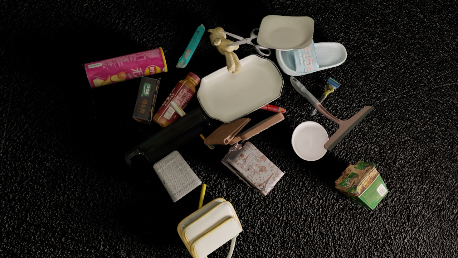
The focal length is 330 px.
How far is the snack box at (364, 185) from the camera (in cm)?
100.1
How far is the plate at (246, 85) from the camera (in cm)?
97.9
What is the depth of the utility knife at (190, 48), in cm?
98.3
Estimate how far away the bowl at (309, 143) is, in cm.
100.1
